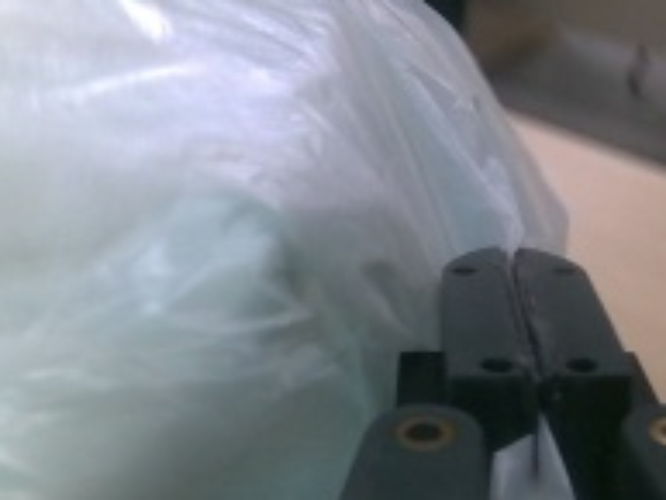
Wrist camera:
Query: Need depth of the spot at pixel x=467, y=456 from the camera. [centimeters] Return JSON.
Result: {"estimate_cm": 6.4}
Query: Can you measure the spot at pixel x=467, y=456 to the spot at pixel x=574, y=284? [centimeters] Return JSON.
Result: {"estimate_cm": 4.9}
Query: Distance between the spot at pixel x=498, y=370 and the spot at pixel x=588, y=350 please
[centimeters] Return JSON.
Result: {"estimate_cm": 1.1}
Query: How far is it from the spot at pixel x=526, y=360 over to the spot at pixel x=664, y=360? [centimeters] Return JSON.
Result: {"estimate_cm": 33.9}
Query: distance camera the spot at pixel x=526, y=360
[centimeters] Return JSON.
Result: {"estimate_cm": 8.4}
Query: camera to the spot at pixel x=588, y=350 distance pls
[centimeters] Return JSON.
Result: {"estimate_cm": 8.3}
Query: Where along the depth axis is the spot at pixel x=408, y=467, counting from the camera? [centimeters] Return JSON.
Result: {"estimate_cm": 6.4}
